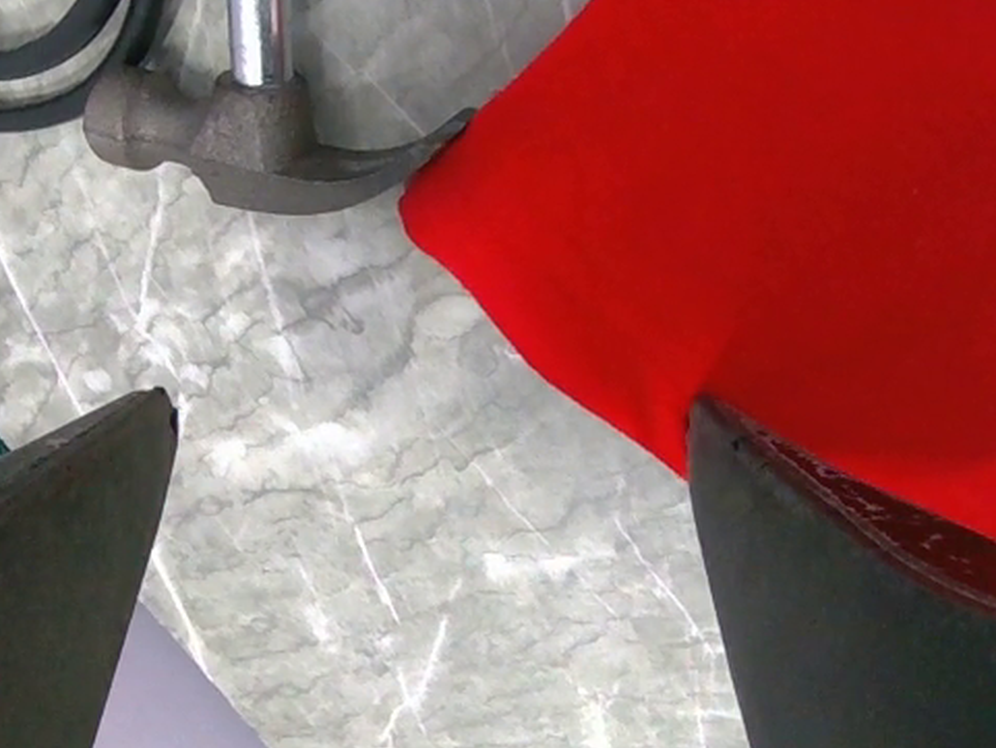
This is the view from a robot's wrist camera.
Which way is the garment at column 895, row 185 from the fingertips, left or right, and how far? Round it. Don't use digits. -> right six centimetres
